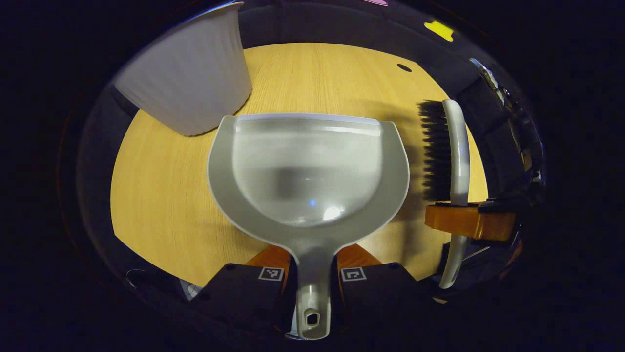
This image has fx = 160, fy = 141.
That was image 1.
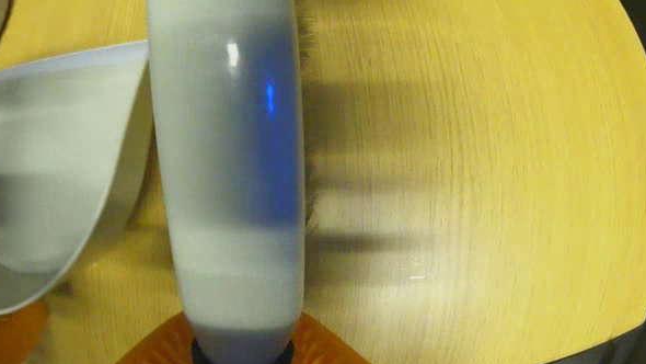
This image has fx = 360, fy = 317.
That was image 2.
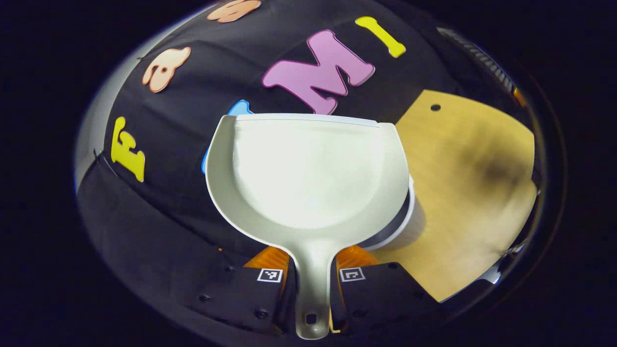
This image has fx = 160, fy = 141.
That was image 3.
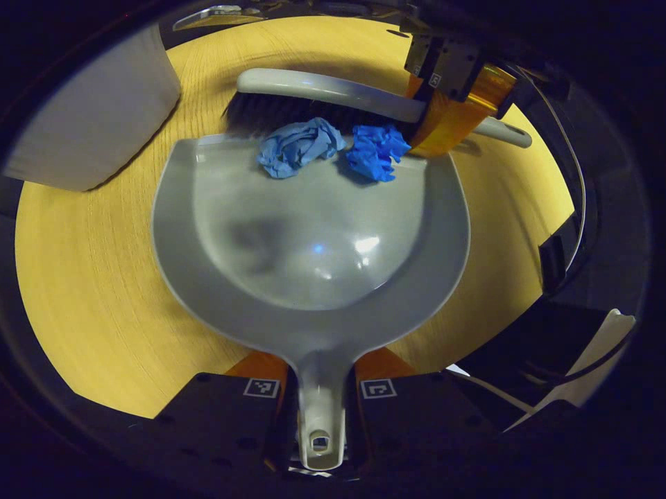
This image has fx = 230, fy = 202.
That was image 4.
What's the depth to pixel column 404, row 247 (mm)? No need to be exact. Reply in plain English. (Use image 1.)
About 132 mm.
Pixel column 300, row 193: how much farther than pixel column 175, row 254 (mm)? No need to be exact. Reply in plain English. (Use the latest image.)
Roughly 37 mm.
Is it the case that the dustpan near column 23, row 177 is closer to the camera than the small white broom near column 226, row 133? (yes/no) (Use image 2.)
No.
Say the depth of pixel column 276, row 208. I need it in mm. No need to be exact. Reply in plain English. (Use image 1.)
142 mm, roughly.
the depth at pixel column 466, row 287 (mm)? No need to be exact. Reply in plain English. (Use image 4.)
185 mm.
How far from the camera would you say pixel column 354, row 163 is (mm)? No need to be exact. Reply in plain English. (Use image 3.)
Around 165 mm.
